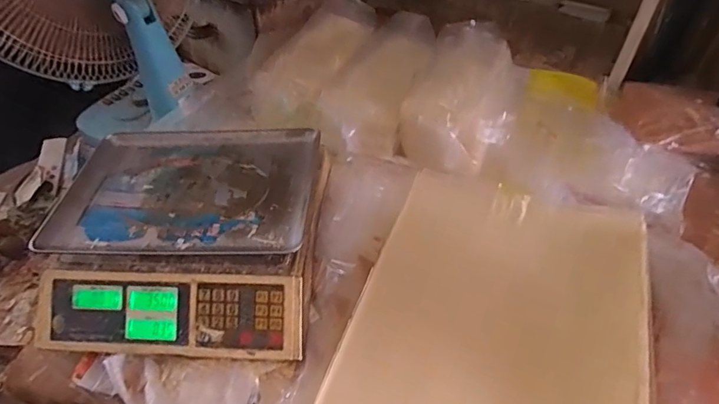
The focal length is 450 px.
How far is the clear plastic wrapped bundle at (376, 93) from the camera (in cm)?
79.8
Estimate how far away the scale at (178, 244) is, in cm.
62.1
